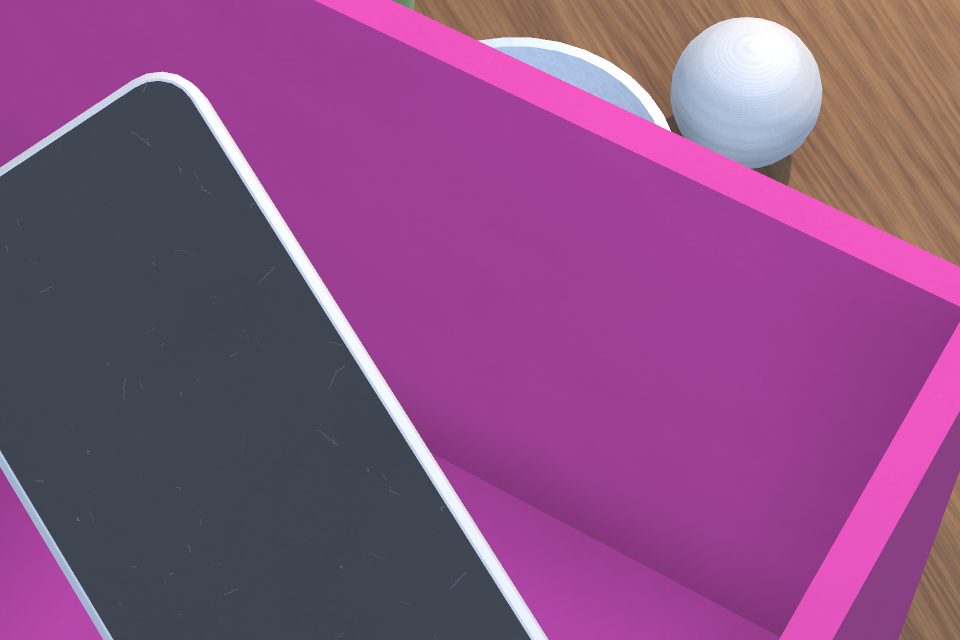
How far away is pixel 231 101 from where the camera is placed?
49.2cm

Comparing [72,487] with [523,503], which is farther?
[523,503]

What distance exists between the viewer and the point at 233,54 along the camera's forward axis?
476 mm

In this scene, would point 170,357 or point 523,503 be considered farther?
point 523,503

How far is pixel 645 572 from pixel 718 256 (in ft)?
0.48

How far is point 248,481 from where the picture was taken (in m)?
0.42

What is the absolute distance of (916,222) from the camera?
620 mm

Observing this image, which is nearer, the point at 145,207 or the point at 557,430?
the point at 145,207

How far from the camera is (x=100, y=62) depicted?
0.51 meters

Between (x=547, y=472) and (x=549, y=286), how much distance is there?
84 millimetres

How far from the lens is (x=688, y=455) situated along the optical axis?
506 mm

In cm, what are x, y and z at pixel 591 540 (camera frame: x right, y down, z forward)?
(2.7, 5.4, 56.8)

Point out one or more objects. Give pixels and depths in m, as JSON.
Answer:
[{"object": "ball", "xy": [747, 91], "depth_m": 0.597}]

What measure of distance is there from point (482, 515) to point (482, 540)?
0.504 feet

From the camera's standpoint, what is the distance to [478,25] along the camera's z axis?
0.66 m

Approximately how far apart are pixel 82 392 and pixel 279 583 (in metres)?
0.05

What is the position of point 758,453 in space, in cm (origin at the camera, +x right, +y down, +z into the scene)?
(5.8, 2.8, 48.8)

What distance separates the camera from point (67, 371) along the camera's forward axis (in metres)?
0.43
